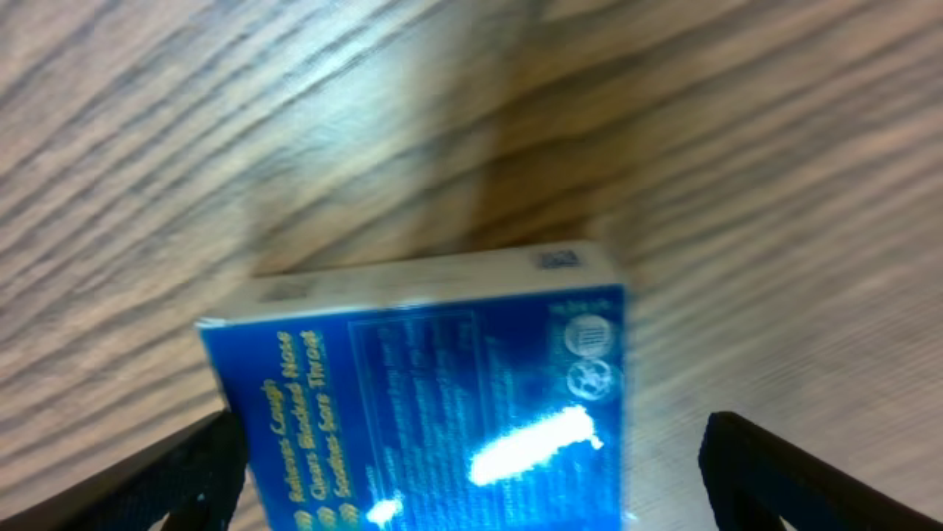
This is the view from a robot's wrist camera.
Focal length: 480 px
### In the wrist camera image, does the gripper need to move up or down to point straight at the blue box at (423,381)?
up

